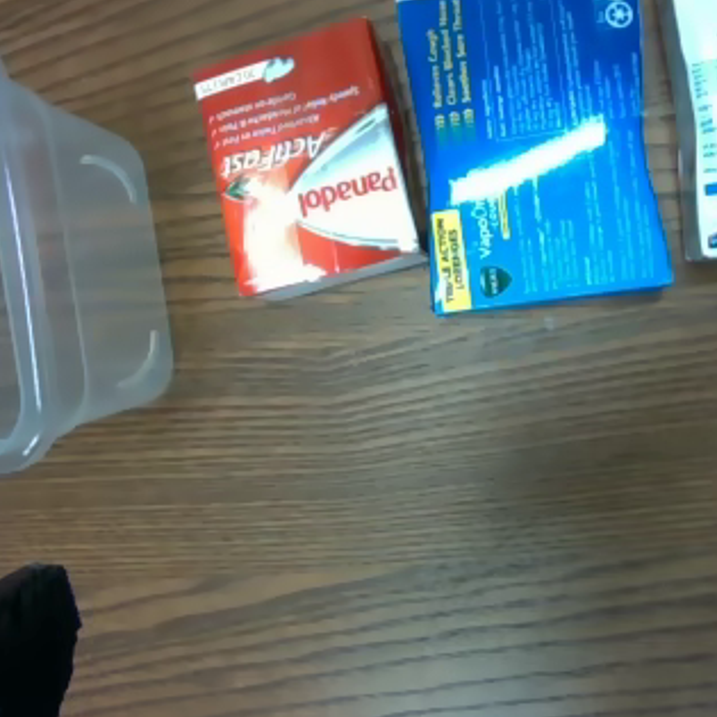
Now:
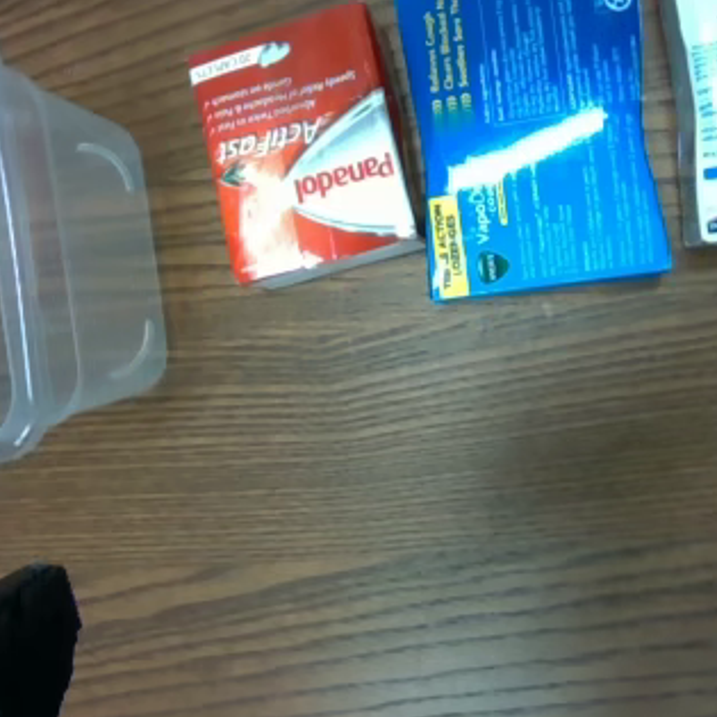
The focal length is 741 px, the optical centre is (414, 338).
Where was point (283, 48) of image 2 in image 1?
[287, 64]
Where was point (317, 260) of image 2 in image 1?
[320, 273]
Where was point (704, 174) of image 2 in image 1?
[705, 189]
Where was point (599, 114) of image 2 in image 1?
[601, 130]
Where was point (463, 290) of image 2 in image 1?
[465, 303]
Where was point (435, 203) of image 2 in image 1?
[438, 217]
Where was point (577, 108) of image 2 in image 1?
[578, 123]
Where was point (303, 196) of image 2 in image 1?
[307, 210]
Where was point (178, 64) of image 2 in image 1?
[183, 79]
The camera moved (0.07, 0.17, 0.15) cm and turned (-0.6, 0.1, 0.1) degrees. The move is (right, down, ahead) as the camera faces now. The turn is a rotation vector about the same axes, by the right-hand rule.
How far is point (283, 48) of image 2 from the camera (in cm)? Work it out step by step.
In image 1: (287, 64)
Lens distortion: small
Without the rotation = (287, 64) rotated by (0.6, -0.1, -0.1) degrees = (285, 55)
Disparity in y = 55 − 48 = 7 px, too small to triangulate
Depth by eye ≈ 26.3 cm
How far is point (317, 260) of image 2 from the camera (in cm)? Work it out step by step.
In image 1: (320, 273)
Lens distortion: small
Without the rotation = (320, 273) rotated by (0.6, -0.1, -0.1) degrees = (318, 265)
Disparity in y = 265 − 260 = 5 px, too small to triangulate
Depth by eye ≈ 26.5 cm
